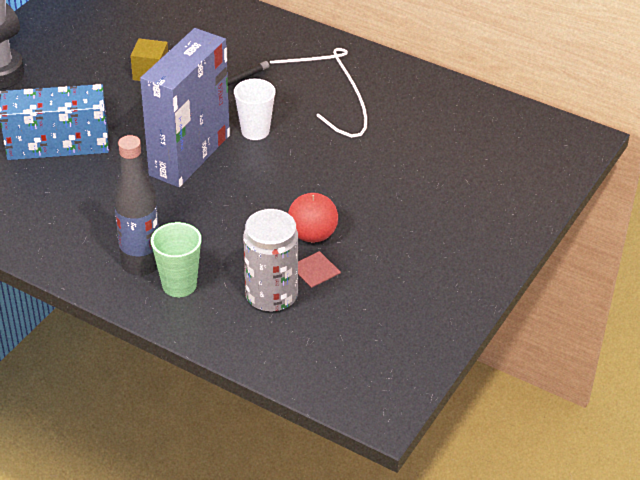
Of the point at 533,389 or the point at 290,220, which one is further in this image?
the point at 533,389

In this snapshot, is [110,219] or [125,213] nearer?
[125,213]

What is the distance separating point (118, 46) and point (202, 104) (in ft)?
1.221

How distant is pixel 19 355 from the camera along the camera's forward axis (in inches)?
119.20

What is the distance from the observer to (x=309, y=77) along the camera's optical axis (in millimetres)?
2482

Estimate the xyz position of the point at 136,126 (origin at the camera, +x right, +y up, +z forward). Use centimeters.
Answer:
(-30.4, 18.8, 237.8)

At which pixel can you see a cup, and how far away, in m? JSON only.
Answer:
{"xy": [177, 257], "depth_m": 2.024}

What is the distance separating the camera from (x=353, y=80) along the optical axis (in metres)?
2.478

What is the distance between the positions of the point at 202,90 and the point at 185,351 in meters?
0.439

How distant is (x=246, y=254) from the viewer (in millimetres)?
2018

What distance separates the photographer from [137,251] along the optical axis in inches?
82.30

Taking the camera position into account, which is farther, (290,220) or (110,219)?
(110,219)

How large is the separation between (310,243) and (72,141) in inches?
17.06

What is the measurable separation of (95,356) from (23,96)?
34.85 inches

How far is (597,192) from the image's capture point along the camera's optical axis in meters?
2.582

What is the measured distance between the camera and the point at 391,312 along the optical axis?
2.078 meters

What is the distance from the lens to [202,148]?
2292mm

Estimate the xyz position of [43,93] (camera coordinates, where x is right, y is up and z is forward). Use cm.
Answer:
(-44.1, 23.4, 228.8)
